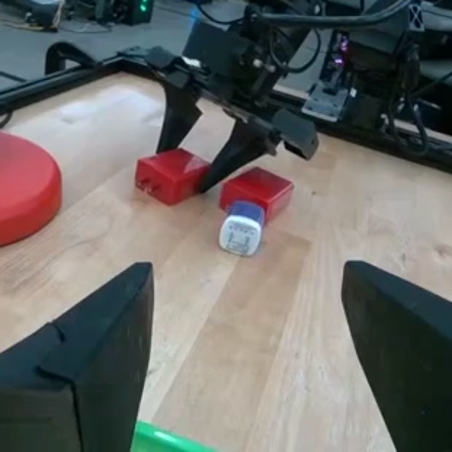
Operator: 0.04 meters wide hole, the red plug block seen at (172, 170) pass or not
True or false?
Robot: False.
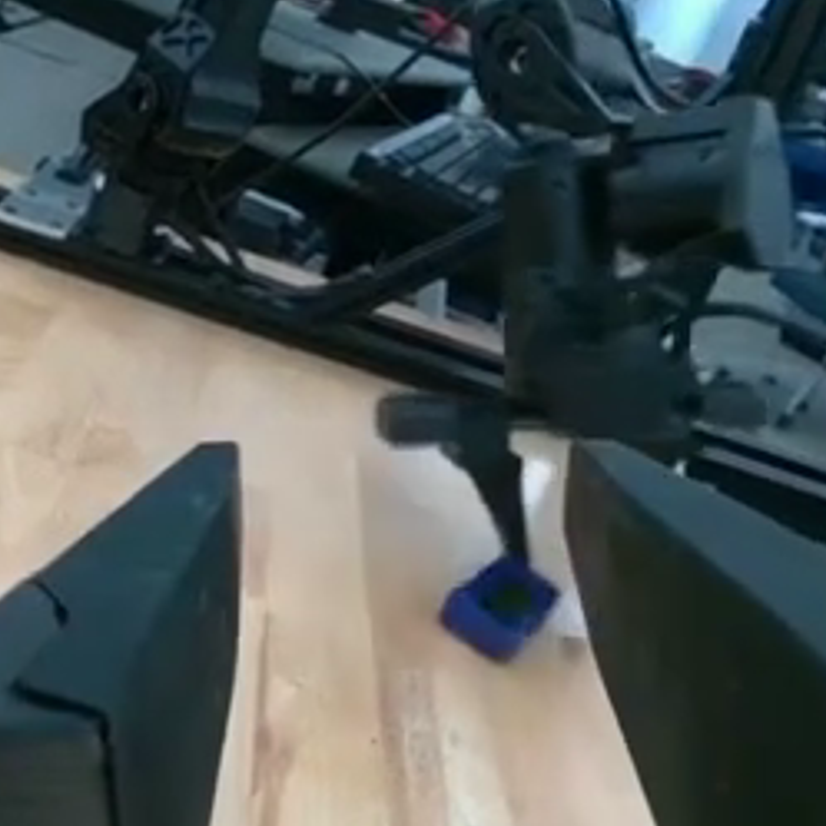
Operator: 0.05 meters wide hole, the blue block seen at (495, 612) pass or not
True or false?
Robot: True.
